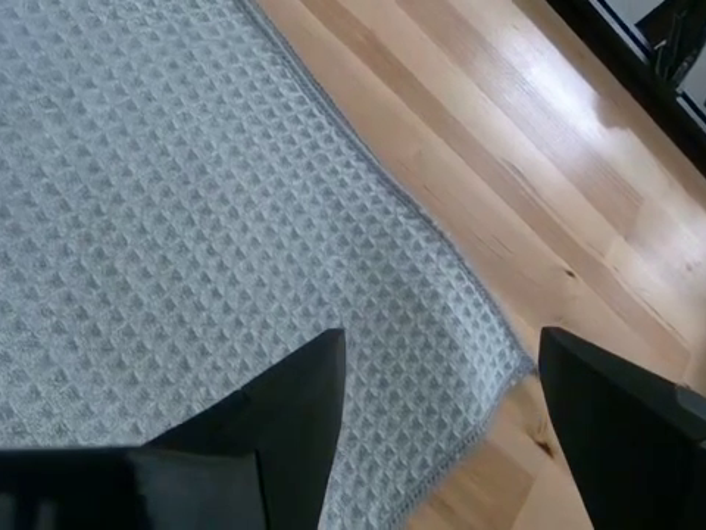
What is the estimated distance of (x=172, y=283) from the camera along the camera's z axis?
18.2cm

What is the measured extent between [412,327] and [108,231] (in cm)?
12.4

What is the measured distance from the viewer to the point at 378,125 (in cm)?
23.0

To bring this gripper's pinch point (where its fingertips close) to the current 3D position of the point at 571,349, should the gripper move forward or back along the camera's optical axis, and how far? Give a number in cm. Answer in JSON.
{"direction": "back", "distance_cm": 2.0}

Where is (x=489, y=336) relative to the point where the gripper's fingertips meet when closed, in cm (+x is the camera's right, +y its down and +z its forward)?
(4.3, 1.5, 11.3)

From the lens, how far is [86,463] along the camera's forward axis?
0.04 meters

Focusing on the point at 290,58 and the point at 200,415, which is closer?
the point at 200,415

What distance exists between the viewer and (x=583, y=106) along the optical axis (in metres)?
0.28

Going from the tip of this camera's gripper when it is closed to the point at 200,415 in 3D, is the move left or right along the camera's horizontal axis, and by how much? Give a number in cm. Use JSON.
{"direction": "left", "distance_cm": 4.3}

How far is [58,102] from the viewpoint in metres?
0.18

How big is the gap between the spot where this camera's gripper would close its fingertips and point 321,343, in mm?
30

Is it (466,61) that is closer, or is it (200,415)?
(200,415)

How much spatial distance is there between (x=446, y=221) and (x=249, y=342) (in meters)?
0.11

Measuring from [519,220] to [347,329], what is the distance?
113 millimetres

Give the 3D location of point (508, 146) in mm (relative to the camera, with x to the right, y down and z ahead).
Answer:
(86, -65, 254)

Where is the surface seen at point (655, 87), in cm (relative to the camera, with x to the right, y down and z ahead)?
(19.7, -11.6, 29.1)

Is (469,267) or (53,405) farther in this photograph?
(469,267)

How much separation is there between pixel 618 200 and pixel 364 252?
172 millimetres

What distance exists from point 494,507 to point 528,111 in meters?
0.21

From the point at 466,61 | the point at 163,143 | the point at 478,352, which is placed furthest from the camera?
the point at 466,61

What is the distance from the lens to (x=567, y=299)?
0.792 ft

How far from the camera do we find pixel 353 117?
0.23 meters

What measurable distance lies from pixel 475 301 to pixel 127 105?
168mm

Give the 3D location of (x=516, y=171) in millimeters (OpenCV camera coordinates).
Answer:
(90, -51, 252)

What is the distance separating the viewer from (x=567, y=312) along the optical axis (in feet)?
0.79

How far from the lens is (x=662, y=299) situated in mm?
266

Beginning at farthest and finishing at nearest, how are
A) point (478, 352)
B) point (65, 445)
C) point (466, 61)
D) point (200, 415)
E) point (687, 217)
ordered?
point (687, 217)
point (466, 61)
point (478, 352)
point (65, 445)
point (200, 415)
